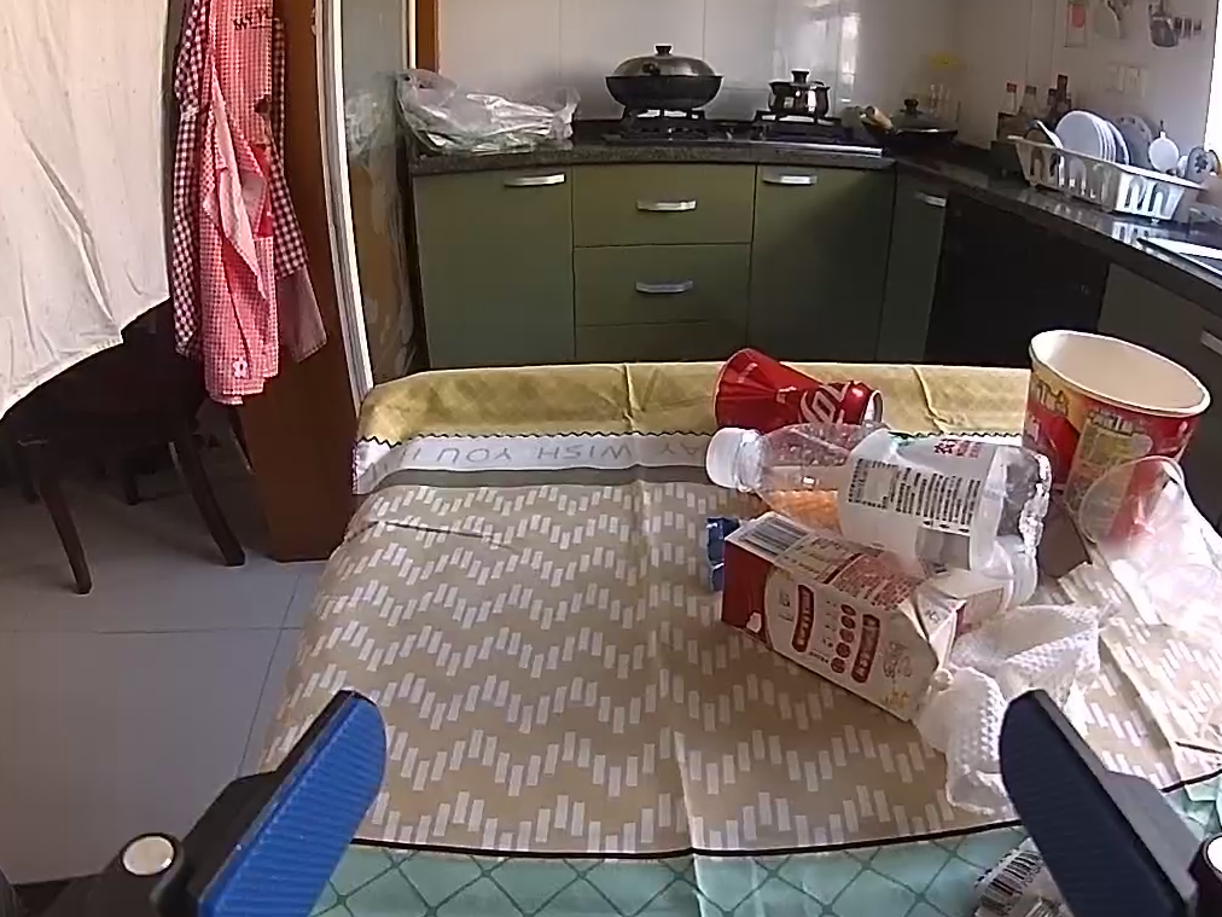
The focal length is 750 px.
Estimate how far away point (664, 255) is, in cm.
185.0
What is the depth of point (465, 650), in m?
0.354
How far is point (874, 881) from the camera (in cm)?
25.1
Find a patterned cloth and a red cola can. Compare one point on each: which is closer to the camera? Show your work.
Patterned cloth: pixel (237, 260), depth ≈ 105.8 cm
Red cola can: pixel (760, 396), depth ≈ 50.3 cm
Compare the depths: 50.3 < 105.8
Answer: red cola can
